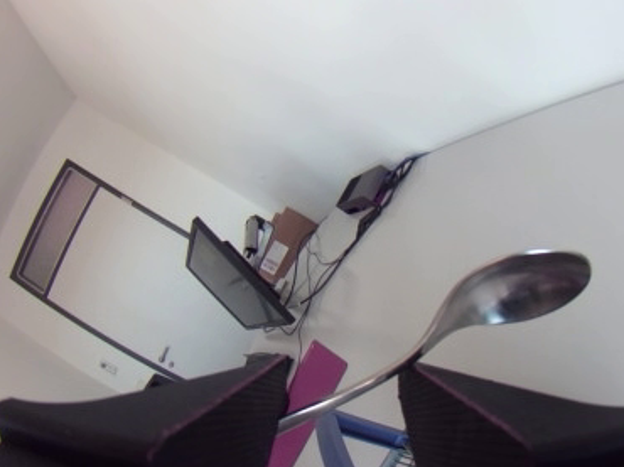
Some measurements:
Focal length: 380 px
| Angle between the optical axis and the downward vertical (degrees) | 78 |
